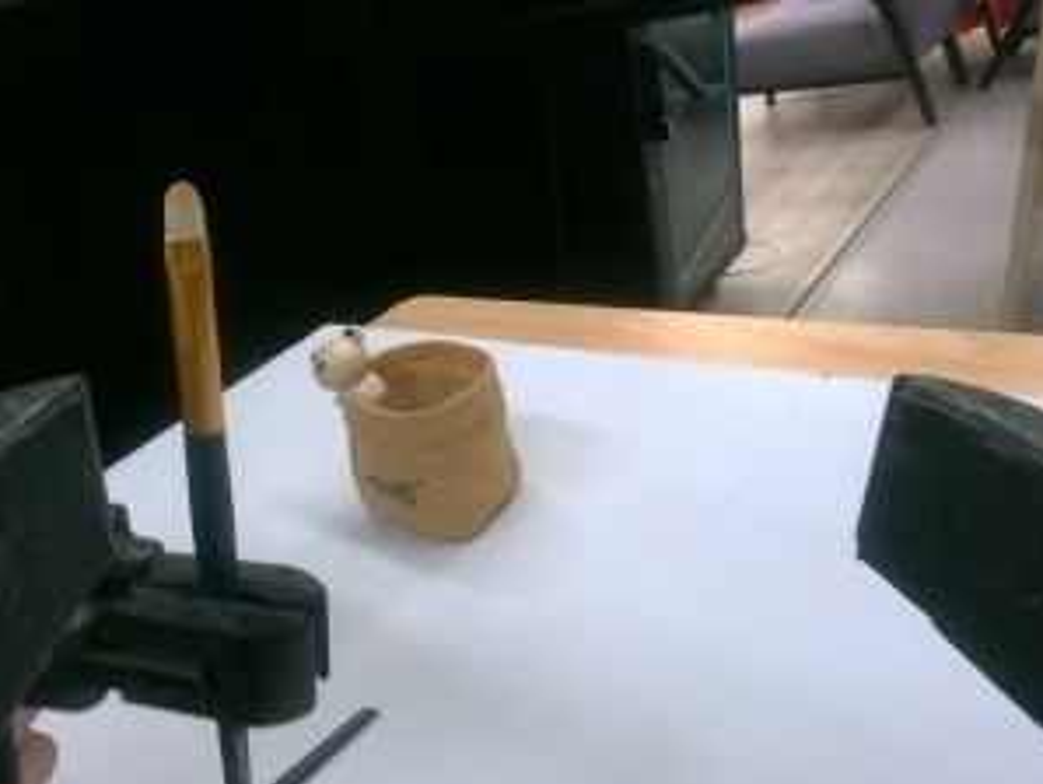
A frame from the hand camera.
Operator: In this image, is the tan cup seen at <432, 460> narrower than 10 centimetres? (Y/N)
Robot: Y
